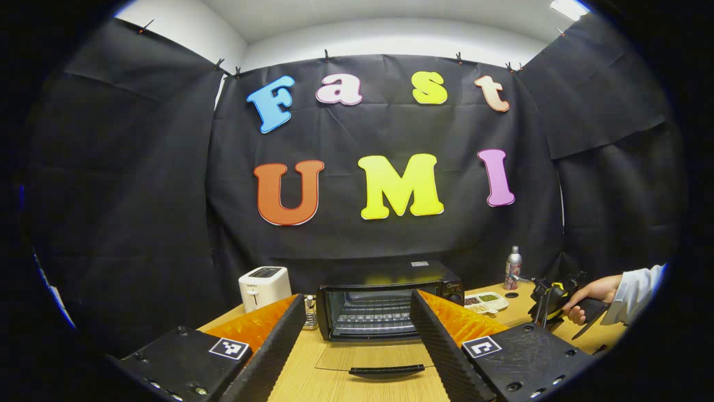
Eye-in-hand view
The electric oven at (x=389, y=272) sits 54.0 cm from the camera.
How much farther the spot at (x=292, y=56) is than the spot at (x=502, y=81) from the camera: 19.1 cm.
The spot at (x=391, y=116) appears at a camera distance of 92.3 cm.
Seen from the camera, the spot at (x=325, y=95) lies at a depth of 93.9 cm.
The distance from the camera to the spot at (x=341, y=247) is 85.9 cm.
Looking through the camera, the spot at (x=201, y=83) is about 75.0 cm away.
